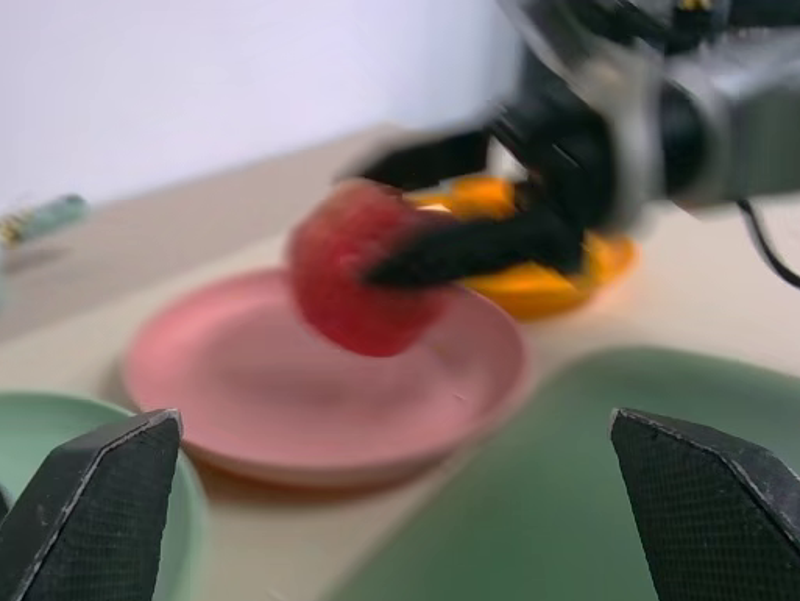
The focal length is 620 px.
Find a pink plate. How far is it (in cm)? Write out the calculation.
Position in the image: (279, 406)
Edges: (124, 360), (515, 401)
Apparent size = sqrt((515 - 124)^2 + (401 - 360)^2) = 393 px
True size: about 18.1 cm
Depth = focal length * true size / apparent size = 620 * 18.1 / 393 = 28.6 cm
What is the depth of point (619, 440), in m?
0.096
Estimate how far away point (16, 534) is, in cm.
6.3
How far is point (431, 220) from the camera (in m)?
0.231
